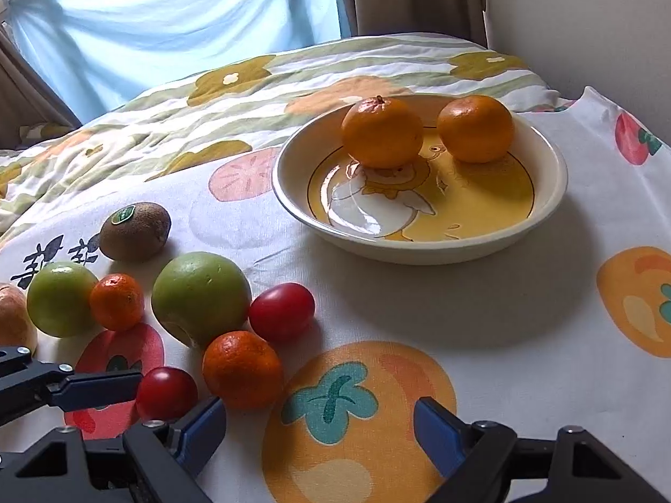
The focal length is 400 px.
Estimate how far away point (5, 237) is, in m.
0.823
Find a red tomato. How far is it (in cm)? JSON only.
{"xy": [167, 393], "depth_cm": 18.1}
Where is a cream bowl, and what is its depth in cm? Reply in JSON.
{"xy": [547, 205], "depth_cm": 19.0}
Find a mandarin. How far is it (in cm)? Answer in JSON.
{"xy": [243, 369], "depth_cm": 17.4}
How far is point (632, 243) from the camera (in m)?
0.202
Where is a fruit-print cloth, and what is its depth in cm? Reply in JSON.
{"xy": [633, 355], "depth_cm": 16.0}
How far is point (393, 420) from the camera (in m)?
0.173
